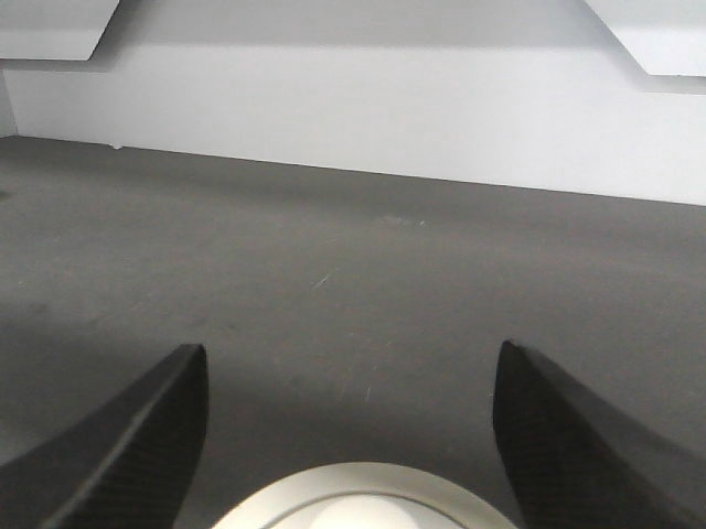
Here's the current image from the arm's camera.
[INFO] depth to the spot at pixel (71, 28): 79.1 cm
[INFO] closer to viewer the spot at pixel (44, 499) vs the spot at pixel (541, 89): the spot at pixel (44, 499)
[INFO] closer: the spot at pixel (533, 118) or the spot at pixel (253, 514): the spot at pixel (253, 514)
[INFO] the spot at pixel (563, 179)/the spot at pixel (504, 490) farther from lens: the spot at pixel (563, 179)
